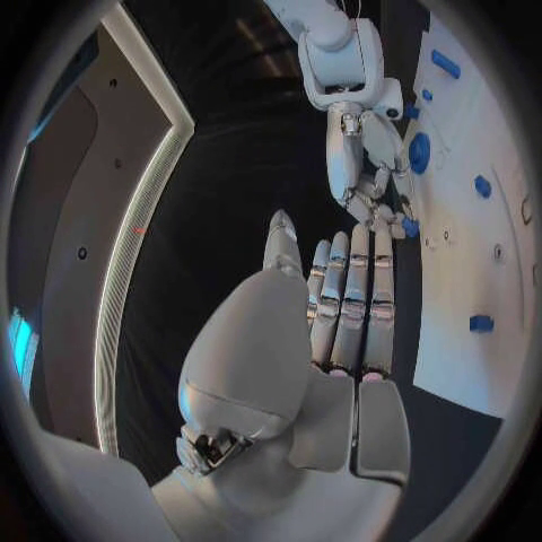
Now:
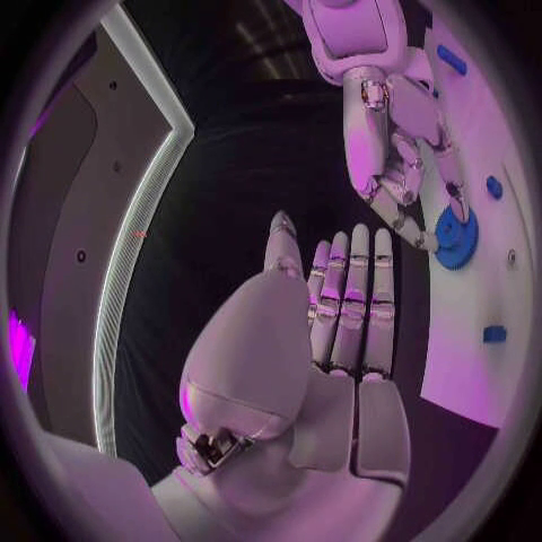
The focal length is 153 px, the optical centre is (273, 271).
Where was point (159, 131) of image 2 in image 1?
[159, 128]
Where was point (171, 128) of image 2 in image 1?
[171, 124]
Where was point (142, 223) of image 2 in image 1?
[142, 220]
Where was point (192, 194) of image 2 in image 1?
[192, 192]
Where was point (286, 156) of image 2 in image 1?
[286, 154]
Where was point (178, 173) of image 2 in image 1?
[179, 170]
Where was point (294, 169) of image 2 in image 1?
[294, 167]
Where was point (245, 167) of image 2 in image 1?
[245, 165]
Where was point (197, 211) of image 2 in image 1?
[197, 209]
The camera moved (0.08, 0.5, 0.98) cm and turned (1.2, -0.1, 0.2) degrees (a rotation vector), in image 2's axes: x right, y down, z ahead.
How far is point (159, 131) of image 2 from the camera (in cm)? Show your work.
Same point in image 1: (159, 128)
Lens distortion: too large to triangulate
Estimated depth ~ 97.9 cm
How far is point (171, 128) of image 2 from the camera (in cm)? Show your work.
Same point in image 1: (171, 124)
Lens distortion: too large to triangulate
Estimated depth ~ 106.6 cm
